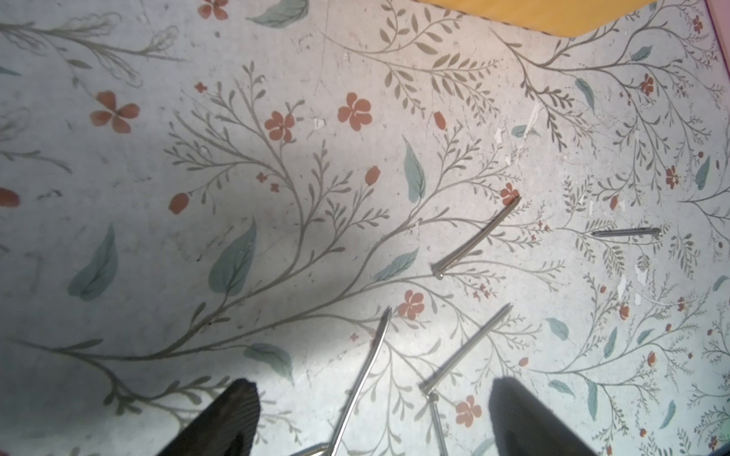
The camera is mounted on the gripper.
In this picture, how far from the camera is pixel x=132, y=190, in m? About 0.109 meters.
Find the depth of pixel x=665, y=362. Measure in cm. About 23.4 centimeters.
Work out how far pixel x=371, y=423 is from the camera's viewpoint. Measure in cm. About 14.4 centimeters.
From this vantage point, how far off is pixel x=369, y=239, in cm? About 14.1 centimeters.
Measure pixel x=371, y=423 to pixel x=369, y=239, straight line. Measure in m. About 0.087 meters.
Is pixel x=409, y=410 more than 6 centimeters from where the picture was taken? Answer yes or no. Yes.
